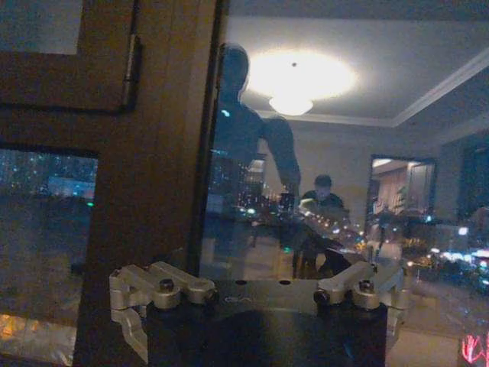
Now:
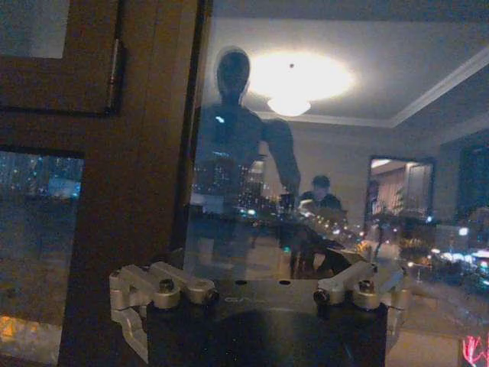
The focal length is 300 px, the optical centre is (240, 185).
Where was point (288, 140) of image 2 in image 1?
moved
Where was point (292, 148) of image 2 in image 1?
moved
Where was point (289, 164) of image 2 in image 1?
moved
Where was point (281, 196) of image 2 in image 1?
moved
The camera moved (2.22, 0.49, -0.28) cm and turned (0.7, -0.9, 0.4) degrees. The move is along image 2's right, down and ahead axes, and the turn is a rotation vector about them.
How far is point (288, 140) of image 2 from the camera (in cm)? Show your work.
Match in image 1: it moved, so can't triangulate
Estimated depth ≈ 22.0 cm
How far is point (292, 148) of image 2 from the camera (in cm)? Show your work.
Match in image 1: it moved, so can't triangulate
Estimated depth ≈ 21.9 cm
